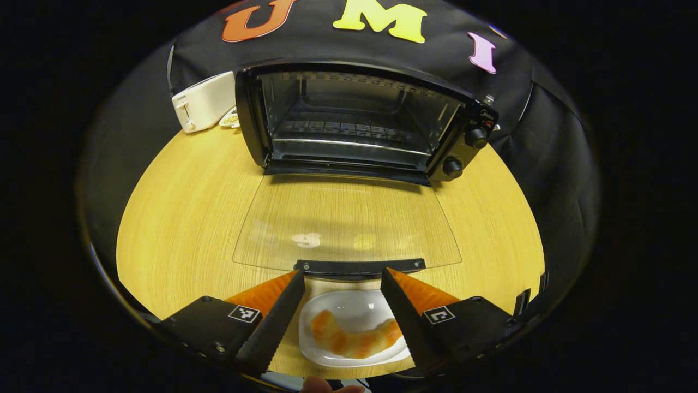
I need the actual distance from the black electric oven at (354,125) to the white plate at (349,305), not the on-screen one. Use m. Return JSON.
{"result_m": 0.327}
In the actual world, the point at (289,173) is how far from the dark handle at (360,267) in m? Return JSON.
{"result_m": 0.182}
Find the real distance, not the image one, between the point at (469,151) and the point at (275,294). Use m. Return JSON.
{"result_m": 0.310}
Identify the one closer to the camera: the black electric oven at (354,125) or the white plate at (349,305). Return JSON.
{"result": "white plate"}
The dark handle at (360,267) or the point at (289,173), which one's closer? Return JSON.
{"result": "dark handle at (360,267)"}
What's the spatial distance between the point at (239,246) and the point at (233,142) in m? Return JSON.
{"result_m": 0.278}
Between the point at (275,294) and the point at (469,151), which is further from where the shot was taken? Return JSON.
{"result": "point at (469,151)"}
